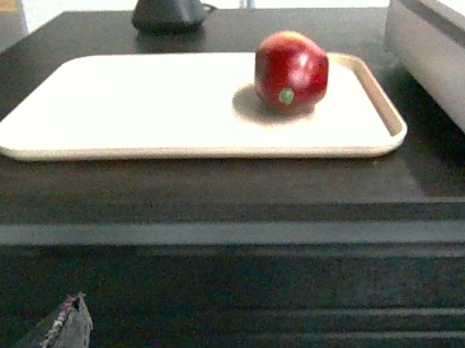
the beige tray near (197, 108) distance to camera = 44.5cm
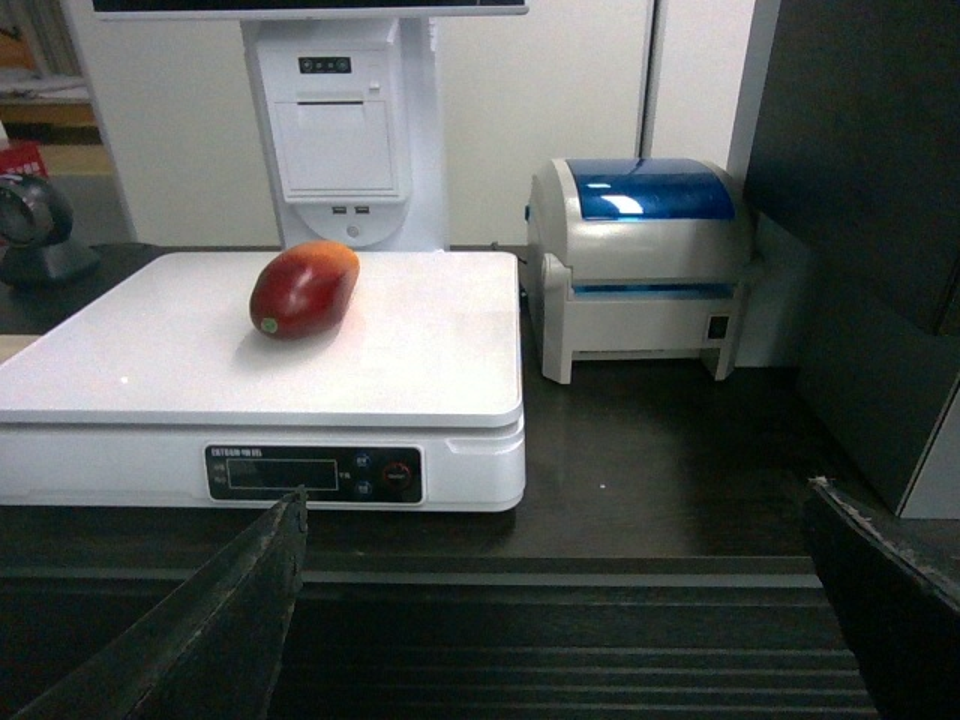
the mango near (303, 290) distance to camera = 40.4cm
